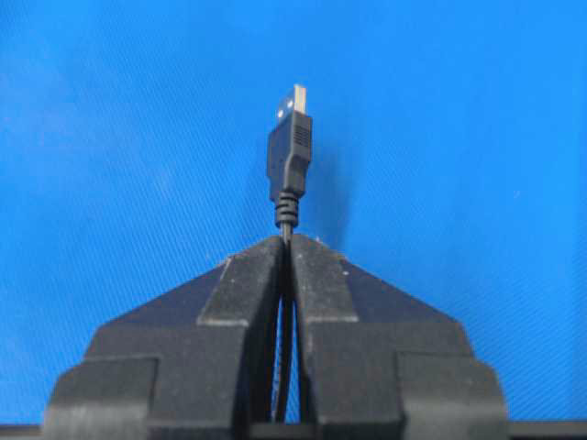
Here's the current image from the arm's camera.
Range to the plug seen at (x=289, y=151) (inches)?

about 6 inches

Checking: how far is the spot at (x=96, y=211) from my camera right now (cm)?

about 18 centimeters

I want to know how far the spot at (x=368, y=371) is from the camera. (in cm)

about 8 centimeters

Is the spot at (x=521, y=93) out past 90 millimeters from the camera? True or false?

true

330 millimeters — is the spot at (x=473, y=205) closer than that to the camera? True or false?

true

